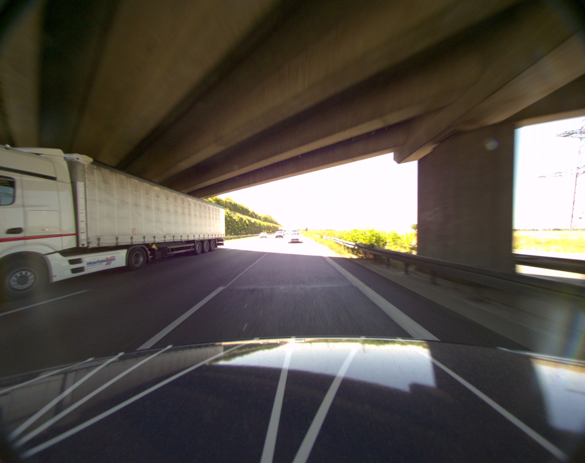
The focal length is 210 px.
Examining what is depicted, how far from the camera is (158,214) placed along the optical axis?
10.1 m

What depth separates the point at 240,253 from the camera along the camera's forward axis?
15.3 metres

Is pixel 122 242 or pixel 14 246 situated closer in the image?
pixel 14 246

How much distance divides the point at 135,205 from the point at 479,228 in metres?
11.8

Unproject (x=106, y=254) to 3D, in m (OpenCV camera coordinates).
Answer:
(-7.15, 0.78, 7.85)

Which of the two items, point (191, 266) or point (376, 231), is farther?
point (376, 231)

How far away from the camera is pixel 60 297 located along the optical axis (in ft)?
18.4

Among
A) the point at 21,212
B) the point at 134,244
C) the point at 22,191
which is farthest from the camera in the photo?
the point at 134,244

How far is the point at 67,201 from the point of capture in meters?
6.08

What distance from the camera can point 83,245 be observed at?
261 inches

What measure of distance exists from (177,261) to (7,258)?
7.61 m

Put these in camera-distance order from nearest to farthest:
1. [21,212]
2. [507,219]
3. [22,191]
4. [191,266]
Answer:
[507,219] < [21,212] < [22,191] < [191,266]

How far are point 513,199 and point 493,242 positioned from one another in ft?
3.44

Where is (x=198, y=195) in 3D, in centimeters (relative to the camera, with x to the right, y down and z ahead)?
(-946, -381, 2032)

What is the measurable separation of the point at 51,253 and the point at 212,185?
40.0 ft

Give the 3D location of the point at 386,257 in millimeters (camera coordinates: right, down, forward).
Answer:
(3434, 892, 7613)

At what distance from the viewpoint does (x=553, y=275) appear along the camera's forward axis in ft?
16.4

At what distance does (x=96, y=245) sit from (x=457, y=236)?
433 inches

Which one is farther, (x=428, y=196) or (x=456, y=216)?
(x=428, y=196)

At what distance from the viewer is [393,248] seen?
1139 cm

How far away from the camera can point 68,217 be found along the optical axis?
6.09 m

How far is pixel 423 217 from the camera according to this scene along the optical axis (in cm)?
676

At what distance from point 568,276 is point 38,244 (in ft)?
41.1
